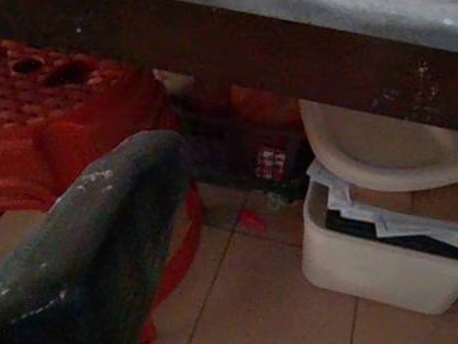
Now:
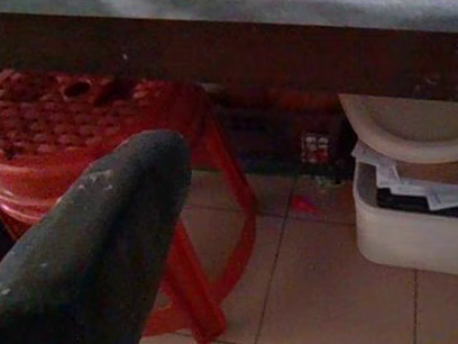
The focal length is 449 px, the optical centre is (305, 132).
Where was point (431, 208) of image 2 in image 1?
[378, 235]
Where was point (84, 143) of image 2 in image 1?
[25, 122]
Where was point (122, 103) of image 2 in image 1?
[74, 87]
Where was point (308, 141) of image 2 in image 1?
[265, 155]
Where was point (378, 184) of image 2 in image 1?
[329, 206]
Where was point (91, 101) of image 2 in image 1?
[40, 80]
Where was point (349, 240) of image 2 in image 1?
[294, 260]
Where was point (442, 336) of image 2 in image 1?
out of view
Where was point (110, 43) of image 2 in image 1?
[62, 10]
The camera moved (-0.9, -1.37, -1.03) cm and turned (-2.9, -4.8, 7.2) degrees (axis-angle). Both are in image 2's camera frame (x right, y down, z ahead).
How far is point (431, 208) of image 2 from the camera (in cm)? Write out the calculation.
Match in image 1: (378, 235)
Lens distortion: small
With the camera's turn undone = (378, 235) rotated by (2.9, 4.8, -7.2) degrees = (427, 201)
Parallax in y = 201 − 208 = -7 px, too small to triangulate
Depth ≈ 69.1 cm
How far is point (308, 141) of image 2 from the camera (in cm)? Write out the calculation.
Match in image 1: (265, 155)
Lens distortion: small
With the camera's turn undone = (265, 155) rotated by (2.9, 4.8, -7.2) degrees = (304, 135)
Parallax in y = 135 − 141 = -6 px, too small to triangulate
Depth ≈ 97.1 cm
